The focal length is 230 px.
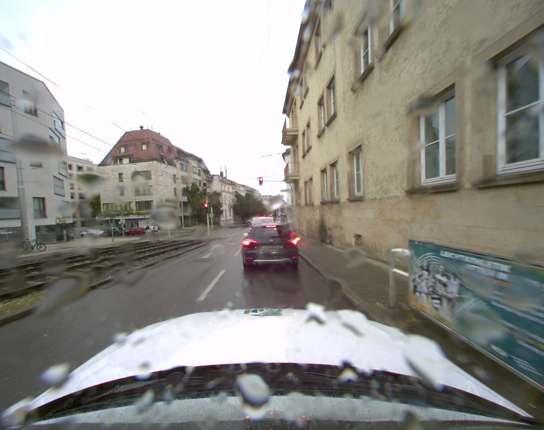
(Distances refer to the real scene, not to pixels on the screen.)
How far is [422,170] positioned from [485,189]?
6.07 ft

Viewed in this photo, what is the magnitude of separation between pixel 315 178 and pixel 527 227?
1207cm

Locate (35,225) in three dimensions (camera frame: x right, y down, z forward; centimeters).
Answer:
(-2628, 118, 2464)

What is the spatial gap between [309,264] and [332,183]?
586 cm

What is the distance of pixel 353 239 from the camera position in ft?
30.4

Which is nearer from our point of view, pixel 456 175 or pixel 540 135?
pixel 540 135

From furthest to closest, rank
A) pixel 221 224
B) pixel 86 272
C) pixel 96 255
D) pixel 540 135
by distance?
pixel 221 224
pixel 96 255
pixel 86 272
pixel 540 135

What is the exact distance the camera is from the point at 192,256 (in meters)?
10.8

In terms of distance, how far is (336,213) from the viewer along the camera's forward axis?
11160 millimetres

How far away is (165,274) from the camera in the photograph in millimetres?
6831

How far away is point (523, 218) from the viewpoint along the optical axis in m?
3.31

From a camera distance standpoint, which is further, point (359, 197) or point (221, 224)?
point (221, 224)

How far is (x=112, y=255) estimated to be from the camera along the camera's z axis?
1338 centimetres

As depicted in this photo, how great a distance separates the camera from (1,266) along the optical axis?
9733mm

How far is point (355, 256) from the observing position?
27.2 feet

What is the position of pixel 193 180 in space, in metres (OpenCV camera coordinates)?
(-21.30, -9.11, 62.39)

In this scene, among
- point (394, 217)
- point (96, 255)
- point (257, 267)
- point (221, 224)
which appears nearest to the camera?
point (394, 217)

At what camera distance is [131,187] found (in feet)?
160

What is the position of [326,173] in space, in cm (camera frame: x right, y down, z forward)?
(279, -212, 1238)

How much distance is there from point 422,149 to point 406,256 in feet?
11.1

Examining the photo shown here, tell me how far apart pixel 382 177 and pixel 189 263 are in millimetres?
7082

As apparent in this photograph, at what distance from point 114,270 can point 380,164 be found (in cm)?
907

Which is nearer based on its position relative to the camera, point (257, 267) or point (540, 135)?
point (540, 135)
